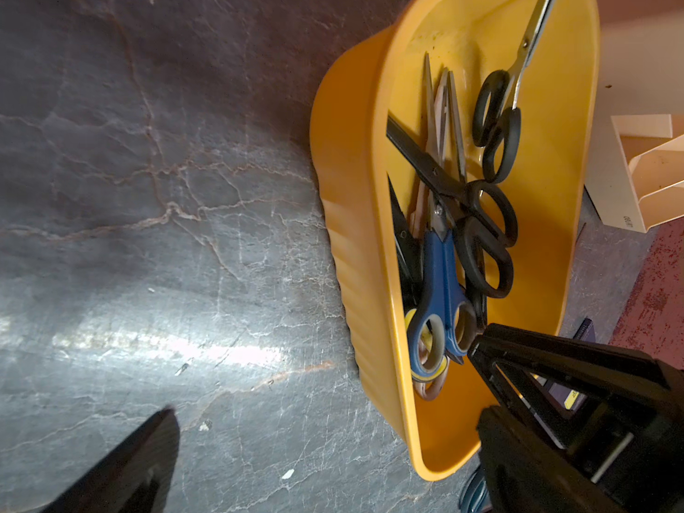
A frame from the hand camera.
Q1. How far are the tips of the gripper jaws from the scissors at (x=454, y=202)?
A1. Around 5.6 inches to the scissors at (x=454, y=202).

